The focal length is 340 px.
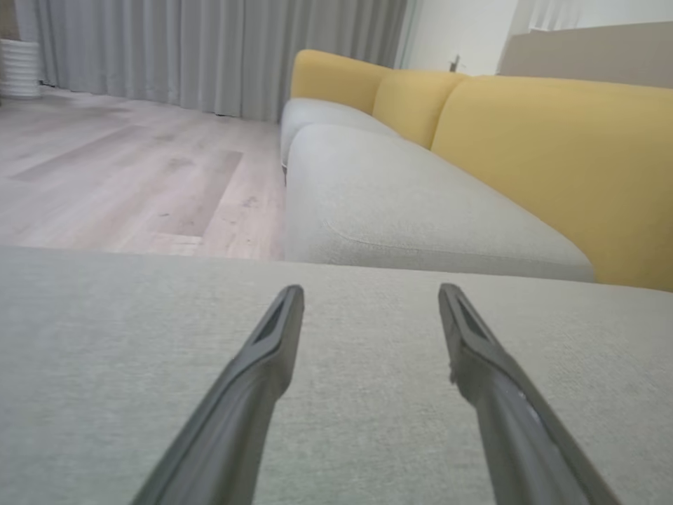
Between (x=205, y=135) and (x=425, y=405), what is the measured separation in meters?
2.558

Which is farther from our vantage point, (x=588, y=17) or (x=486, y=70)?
(x=486, y=70)

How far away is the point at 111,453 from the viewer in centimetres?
14.7

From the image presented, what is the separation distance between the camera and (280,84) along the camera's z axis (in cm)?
322.5

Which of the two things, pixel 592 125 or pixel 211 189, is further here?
pixel 211 189

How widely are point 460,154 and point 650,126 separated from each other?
0.696m

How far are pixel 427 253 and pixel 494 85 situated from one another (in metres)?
0.932

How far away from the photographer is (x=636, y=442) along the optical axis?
0.181 meters

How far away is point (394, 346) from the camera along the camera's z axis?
0.233m

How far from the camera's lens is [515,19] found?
1502 millimetres

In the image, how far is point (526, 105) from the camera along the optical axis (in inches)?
37.02

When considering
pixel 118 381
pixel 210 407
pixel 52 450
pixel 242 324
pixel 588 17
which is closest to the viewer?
pixel 210 407

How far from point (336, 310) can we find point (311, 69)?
2580 millimetres

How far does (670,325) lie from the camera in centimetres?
33.6

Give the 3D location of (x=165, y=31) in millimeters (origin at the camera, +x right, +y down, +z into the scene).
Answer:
(-1392, -1811, 2946)

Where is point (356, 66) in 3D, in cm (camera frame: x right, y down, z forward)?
(14.4, -131.0, 246.0)

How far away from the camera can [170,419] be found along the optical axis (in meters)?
0.164

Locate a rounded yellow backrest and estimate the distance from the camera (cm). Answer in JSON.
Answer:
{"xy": [621, 174], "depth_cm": 63.0}
